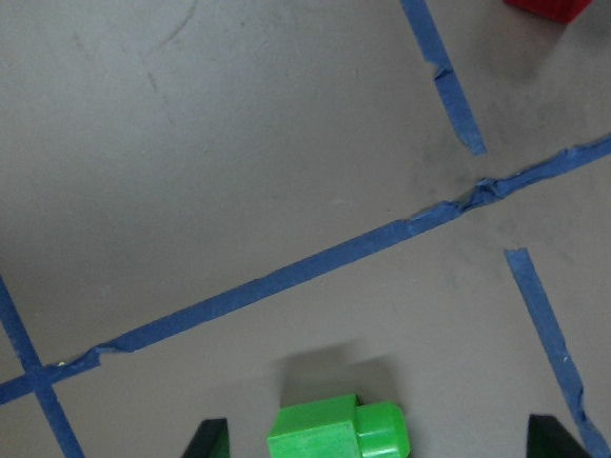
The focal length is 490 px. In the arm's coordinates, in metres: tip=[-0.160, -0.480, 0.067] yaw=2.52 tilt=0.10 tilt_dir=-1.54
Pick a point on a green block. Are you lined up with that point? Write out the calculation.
Green block: pixel (338, 450)
Spot straight below the gripper: (374, 368)
Offset right in the image ≈ -0.016 m
Offset up in the image ≈ -0.026 m
Image right, in the arm's axes = (cos(yaw), sin(yaw)) = (cos(2.52), sin(2.52)) = (-0.813, 0.582)
Image up, in the arm's axes = (-sin(yaw), cos(yaw)) = (-0.582, -0.813)
Move = offset right × image right + offset up × image up = -0.016 × (-0.813, 0.582) + (-0.026) × (-0.582, -0.813) = (0.028, 0.012) m
Goal = tip + move = (-0.160, -0.480) + (0.028, 0.012) = (-0.132, -0.468) m
Length of the move = √(0.028² + 0.012²) = 0.030 m
Lined up (within 0.02 m)? 0.030 ≥ 0.02, so no
